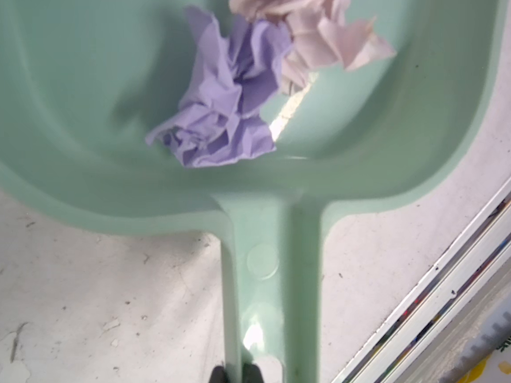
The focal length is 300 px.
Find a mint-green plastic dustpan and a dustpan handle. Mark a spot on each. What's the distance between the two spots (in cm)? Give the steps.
Mint-green plastic dustpan: pixel (48, 44), depth ≈ 7.8 cm
Dustpan handle: pixel (273, 239), depth ≈ 8.4 cm
Difference across the image ≈ 7.6 cm
Depth difference = 8.4 - 7.8 = 0.6 cm
Distance = √(difference across the image² + depth difference²) = √(7.6² + 0.6²) = 7.6 cm
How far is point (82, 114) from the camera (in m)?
0.085
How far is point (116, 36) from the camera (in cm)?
8.1
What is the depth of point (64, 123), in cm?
8.4
